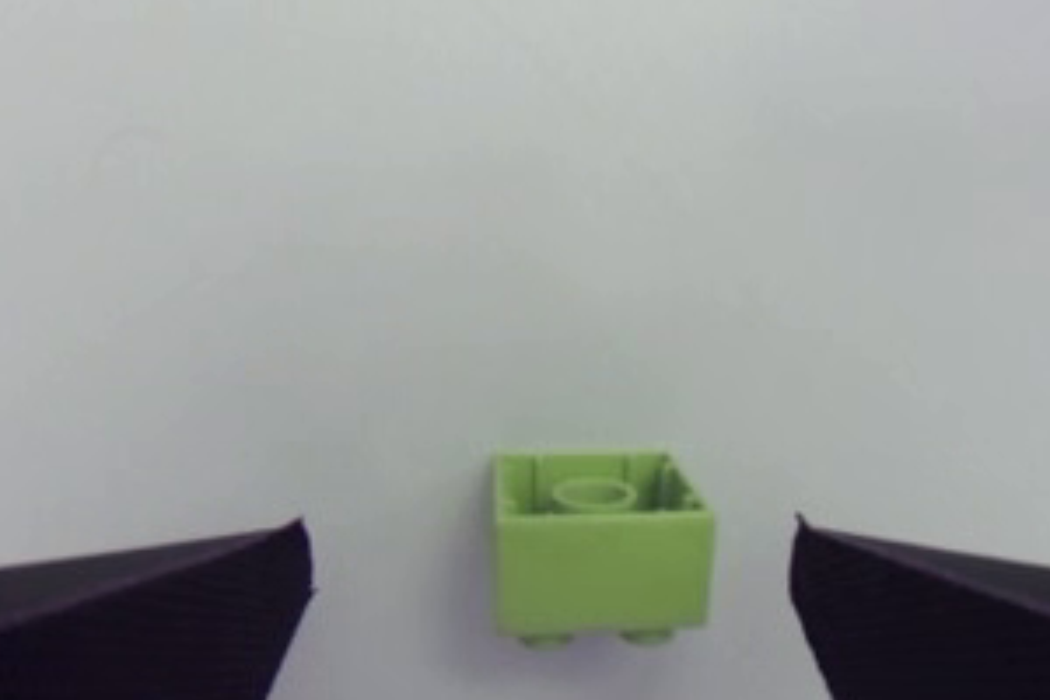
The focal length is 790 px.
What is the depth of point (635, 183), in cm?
13.3
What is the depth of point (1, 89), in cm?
12.1
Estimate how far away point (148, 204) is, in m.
0.13
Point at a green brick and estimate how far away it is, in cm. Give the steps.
Location: (600, 540)
Edge pixels: (491, 546), (712, 546)
Size in the image = 712 - 491 = 221 px
Real size: about 3.1 cm
Distance = focal length * real size / size in the image = 790 * 3.1 / 221 = 11.1 cm
